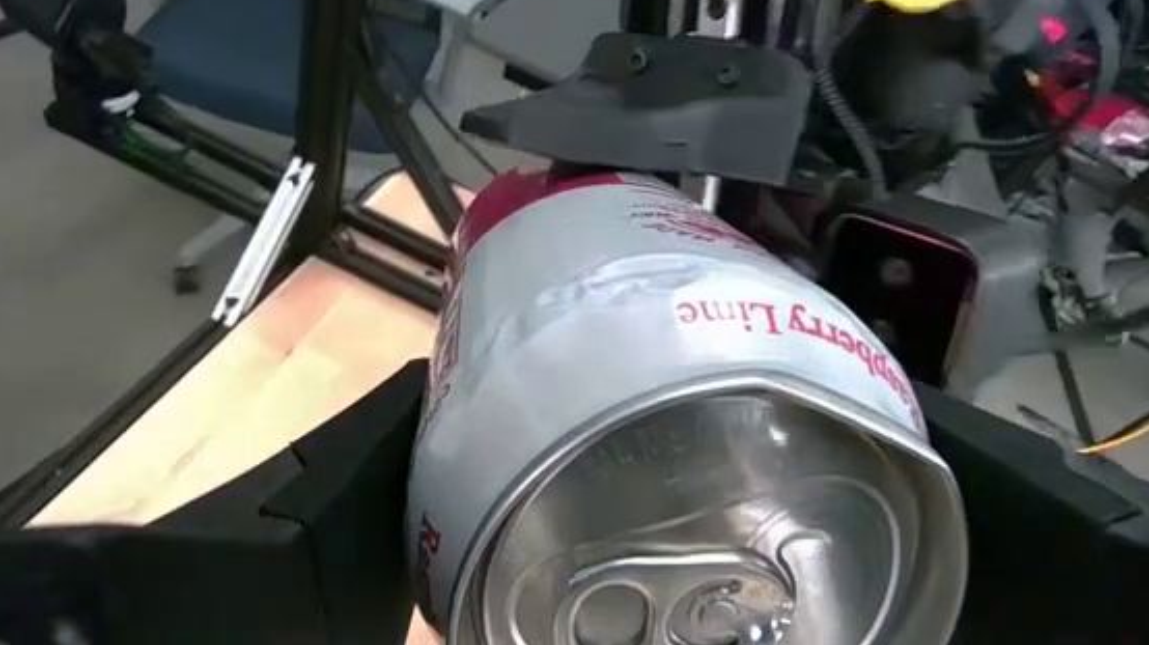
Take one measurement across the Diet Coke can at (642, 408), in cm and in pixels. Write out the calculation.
True size ~ 5.8 cm
Edge pixels: (426, 408), (917, 408)
Apparent size = 917 - 426 = 491 px
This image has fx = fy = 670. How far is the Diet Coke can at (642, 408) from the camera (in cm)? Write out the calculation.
Distance = focal length * true size / apparent size = 670 * 5.8 / 491 = 7.9 cm
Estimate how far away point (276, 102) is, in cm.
128.2
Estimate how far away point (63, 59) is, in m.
0.585
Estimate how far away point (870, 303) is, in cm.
17.6
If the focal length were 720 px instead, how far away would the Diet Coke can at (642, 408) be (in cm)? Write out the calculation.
Distance = focal length * true size / apparent size = 720 * 5.8 / 491 = 8.5 cm
